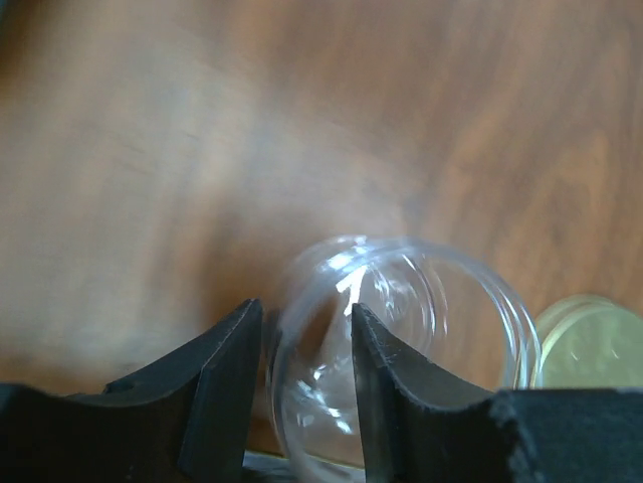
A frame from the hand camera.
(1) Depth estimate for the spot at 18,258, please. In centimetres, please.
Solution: 13.8 centimetres.
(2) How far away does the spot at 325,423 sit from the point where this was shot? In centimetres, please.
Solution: 16.8 centimetres.
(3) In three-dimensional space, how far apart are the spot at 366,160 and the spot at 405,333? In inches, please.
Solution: 3.1 inches.
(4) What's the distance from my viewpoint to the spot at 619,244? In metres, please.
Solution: 0.205 metres.
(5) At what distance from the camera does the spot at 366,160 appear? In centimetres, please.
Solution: 16.7 centimetres.
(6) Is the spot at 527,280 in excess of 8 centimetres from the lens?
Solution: Yep.
